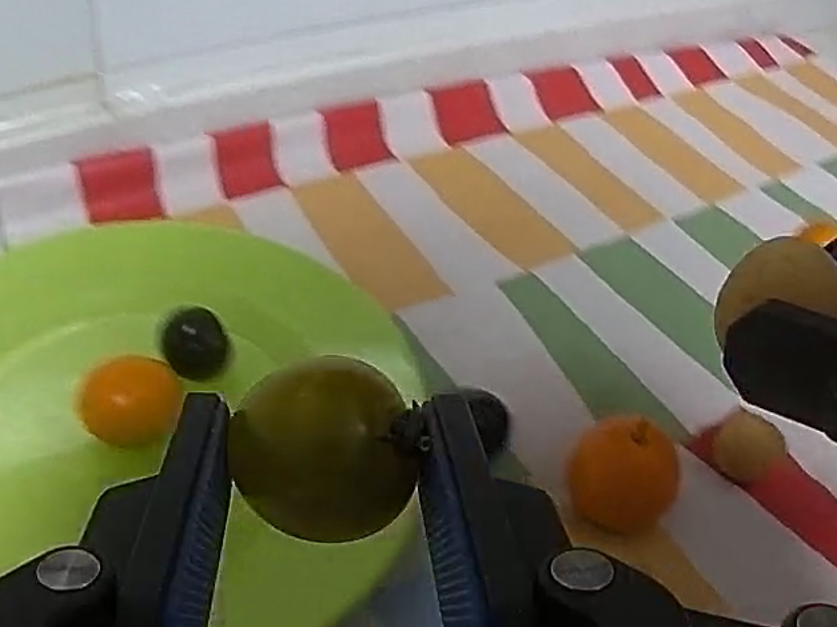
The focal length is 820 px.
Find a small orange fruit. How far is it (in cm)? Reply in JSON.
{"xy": [132, 396], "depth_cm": 27.1}
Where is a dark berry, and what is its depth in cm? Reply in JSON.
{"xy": [198, 343], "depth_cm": 29.8}
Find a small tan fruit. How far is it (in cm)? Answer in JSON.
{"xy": [752, 444], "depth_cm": 26.2}
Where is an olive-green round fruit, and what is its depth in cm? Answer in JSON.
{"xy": [317, 450], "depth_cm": 10.6}
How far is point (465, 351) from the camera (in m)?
0.331
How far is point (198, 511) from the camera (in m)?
0.092
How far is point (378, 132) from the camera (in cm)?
45.9
